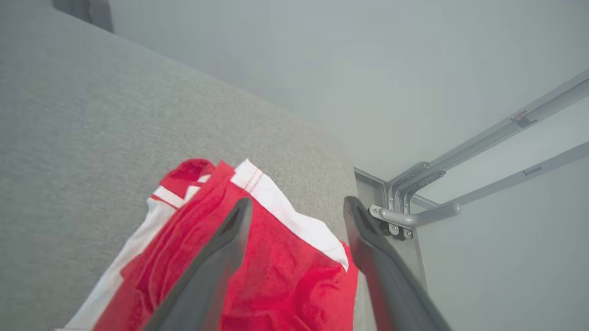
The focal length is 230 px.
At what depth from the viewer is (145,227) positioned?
193 millimetres

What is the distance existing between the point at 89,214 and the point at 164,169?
0.073 metres

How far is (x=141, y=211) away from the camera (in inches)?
7.98

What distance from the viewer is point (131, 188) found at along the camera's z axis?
21.0 centimetres

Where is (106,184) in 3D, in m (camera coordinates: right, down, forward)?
(-0.172, 0.001, 0.204)

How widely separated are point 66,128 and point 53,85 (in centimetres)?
6.9

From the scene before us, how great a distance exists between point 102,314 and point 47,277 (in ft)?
0.160

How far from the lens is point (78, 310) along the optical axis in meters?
0.152

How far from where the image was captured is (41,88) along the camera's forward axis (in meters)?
0.231

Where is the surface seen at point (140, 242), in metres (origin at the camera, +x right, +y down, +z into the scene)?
(-0.127, 0.050, 0.185)

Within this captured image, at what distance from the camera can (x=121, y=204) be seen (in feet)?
0.654

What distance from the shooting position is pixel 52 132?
21.2 cm

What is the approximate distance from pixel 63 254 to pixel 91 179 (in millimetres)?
69

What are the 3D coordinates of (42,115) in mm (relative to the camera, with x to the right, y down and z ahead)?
(-254, -68, 216)

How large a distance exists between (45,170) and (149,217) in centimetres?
9.9

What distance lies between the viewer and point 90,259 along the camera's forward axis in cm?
16.9

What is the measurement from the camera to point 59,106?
0.229 m
